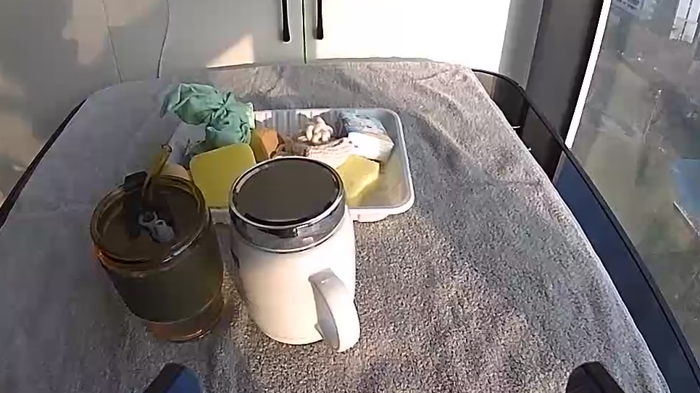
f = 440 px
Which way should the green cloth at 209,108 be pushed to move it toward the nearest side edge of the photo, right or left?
left

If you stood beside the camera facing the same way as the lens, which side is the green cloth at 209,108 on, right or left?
left

